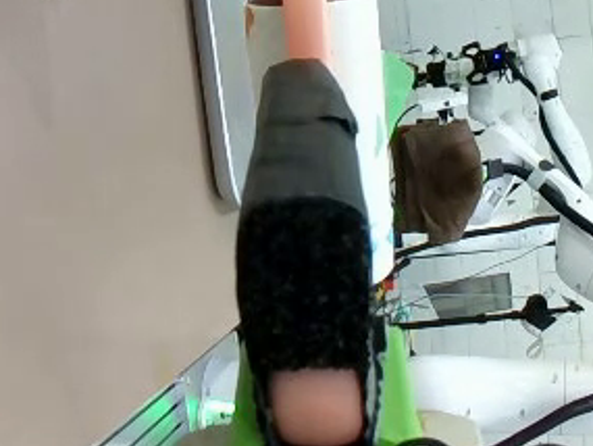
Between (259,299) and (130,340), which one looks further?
(130,340)

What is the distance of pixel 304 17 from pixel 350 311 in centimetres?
6.4

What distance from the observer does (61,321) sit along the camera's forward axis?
0.538 m

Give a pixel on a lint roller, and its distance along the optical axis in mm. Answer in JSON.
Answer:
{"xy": [308, 192], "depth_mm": 92}

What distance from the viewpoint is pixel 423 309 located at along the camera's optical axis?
9.960 feet

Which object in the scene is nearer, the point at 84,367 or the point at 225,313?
the point at 84,367

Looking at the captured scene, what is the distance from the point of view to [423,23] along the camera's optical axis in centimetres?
408.1

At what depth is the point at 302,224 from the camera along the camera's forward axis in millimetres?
92

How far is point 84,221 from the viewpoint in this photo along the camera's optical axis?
0.584m

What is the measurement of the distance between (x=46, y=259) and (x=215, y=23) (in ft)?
1.586

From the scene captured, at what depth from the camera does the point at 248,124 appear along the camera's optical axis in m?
1.030

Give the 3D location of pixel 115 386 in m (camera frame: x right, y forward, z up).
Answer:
(-0.152, 0.609, -0.138)

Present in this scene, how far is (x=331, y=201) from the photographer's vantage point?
92 millimetres

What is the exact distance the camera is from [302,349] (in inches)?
3.91

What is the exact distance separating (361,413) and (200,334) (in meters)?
0.714

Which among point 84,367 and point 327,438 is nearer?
point 327,438

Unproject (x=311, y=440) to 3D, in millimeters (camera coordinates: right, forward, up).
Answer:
(2, 106, -32)

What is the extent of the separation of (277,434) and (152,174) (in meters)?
0.630
